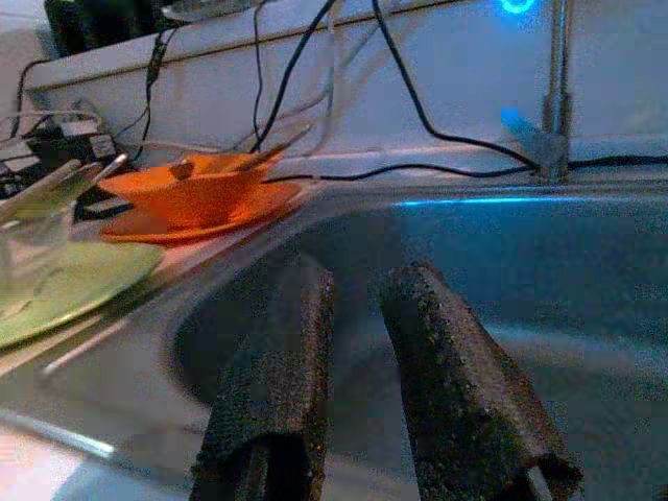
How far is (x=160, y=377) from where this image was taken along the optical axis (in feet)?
0.697

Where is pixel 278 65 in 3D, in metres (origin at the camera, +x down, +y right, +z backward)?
(-0.235, -0.071, -0.552)

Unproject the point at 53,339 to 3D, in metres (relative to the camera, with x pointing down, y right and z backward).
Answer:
(0.057, -0.165, -0.248)

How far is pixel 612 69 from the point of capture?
42.0 cm

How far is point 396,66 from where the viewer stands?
49.1 cm

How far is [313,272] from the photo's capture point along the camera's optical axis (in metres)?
0.094

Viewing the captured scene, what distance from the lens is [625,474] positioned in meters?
0.318

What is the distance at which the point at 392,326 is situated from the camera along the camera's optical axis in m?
0.091

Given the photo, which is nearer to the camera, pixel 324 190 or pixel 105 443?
pixel 105 443

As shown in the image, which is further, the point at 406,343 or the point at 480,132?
the point at 480,132

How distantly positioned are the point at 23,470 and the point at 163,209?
296 mm

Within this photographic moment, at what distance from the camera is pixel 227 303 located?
0.320m

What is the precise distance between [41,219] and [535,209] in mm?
410

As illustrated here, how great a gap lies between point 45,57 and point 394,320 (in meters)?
0.979

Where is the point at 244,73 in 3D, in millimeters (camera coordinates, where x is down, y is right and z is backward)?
(-235, -120, -578)

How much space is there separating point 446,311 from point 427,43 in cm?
46.6

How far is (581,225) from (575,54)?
179mm

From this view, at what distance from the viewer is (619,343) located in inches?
16.23

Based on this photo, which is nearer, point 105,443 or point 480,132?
point 105,443

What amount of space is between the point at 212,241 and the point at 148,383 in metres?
0.219

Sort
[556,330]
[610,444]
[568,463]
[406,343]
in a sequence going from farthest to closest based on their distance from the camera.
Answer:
[556,330]
[610,444]
[406,343]
[568,463]

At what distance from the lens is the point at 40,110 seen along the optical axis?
81.4 cm

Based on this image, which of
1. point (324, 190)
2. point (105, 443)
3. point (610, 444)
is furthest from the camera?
point (324, 190)
